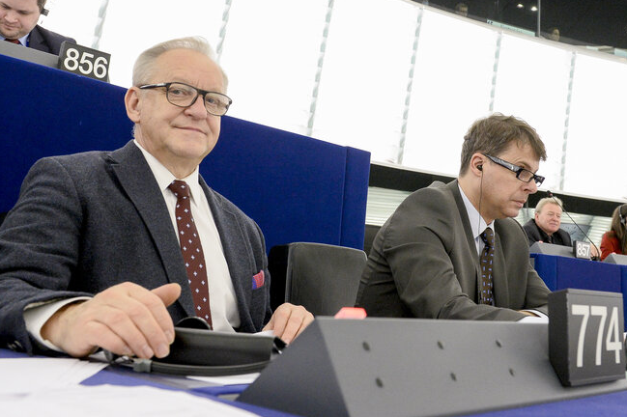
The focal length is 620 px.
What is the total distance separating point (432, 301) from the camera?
169 cm

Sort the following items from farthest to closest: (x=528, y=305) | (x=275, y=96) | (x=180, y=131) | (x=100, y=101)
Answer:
(x=275, y=96) → (x=528, y=305) → (x=100, y=101) → (x=180, y=131)

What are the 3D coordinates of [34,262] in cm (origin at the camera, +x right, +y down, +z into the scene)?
(-43, 8, 95)

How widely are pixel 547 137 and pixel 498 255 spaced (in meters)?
7.14

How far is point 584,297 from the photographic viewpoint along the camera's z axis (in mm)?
781

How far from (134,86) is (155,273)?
59 cm

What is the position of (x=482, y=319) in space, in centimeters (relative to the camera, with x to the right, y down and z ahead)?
(43, 28, 157)

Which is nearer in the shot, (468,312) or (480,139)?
(468,312)

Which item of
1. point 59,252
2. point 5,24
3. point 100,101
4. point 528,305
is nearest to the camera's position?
point 59,252

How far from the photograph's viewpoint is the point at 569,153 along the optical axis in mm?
8723

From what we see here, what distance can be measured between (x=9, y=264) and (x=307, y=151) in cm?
150

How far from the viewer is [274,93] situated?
6626 mm

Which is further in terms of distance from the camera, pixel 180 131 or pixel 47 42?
pixel 47 42

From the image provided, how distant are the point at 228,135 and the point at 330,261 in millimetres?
553

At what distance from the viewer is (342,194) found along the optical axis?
96.8 inches

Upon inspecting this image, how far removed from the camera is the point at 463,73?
812 centimetres

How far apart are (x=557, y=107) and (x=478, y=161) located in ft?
23.9

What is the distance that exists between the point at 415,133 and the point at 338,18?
5.67 ft

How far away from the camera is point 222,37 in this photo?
20.4 feet

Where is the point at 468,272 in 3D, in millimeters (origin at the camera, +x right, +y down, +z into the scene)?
(470, 195, 1887)

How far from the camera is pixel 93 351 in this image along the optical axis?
28.6 inches

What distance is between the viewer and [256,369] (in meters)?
0.74

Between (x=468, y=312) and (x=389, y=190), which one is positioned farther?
(x=389, y=190)
